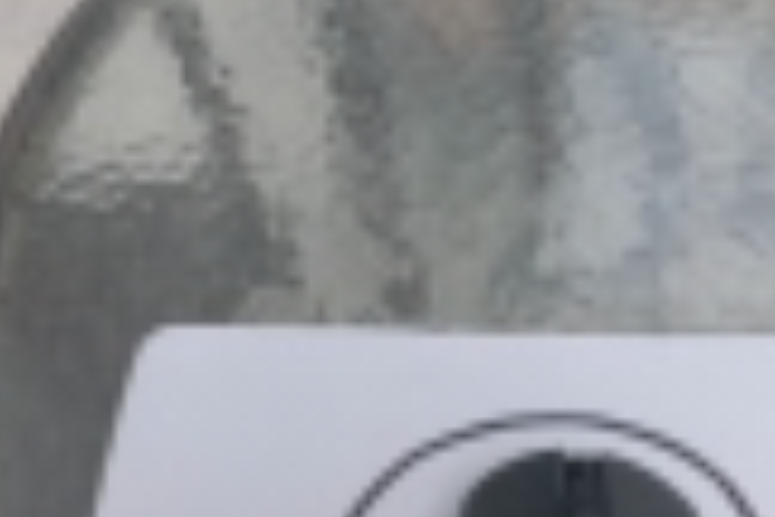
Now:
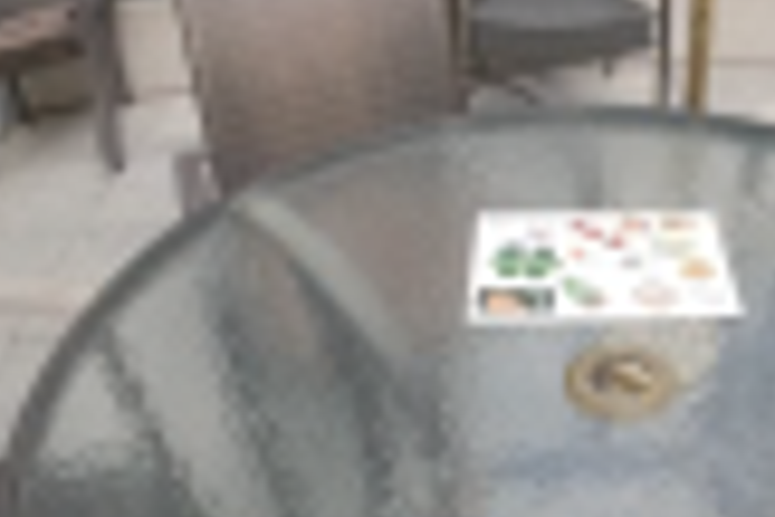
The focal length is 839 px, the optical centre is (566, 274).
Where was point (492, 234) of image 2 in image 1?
out of view
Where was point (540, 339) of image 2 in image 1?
out of view
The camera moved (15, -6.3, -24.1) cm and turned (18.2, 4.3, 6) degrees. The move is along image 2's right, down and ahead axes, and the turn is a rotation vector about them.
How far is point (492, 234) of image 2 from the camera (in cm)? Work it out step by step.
In image 1: out of view, so can't triangulate
Depth by eye ≈ 74.6 cm
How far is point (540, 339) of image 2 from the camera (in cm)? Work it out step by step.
In image 1: out of view, so can't triangulate
Depth by eye ≈ 62.8 cm
